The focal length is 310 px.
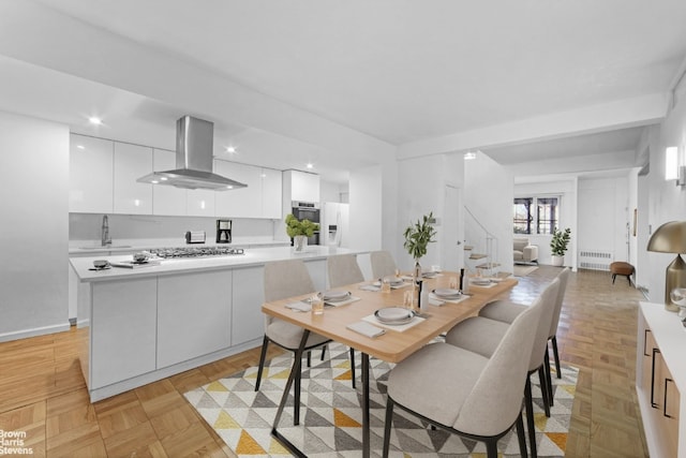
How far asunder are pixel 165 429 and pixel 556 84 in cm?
402

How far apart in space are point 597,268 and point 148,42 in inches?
416

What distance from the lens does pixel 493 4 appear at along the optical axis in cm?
182

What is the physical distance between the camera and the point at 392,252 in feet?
16.2

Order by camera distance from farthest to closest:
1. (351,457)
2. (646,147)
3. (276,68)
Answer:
(646,147)
(276,68)
(351,457)

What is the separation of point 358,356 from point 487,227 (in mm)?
5528

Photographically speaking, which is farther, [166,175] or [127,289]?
[166,175]

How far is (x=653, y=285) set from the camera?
342 centimetres

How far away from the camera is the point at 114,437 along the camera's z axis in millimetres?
1742

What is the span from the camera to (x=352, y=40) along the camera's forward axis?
7.17 ft

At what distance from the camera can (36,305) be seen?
3275mm

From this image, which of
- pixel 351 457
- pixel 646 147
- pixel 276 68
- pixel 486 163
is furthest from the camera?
pixel 486 163

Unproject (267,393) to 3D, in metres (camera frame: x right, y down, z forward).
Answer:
(-0.52, 1.14, 2.16)

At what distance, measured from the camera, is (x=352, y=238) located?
203 inches

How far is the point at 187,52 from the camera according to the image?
7.72 feet

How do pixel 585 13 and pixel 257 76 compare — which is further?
pixel 257 76

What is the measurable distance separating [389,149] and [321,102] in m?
1.91

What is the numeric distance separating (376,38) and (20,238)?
396cm

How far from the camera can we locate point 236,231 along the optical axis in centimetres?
584

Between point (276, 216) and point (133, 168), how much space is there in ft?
7.89

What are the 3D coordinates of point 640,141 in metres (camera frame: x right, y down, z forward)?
(4.65, -1.37, 4.87)

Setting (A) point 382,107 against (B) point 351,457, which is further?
(A) point 382,107

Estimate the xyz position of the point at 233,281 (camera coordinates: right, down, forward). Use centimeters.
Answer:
(-98, 47, 279)
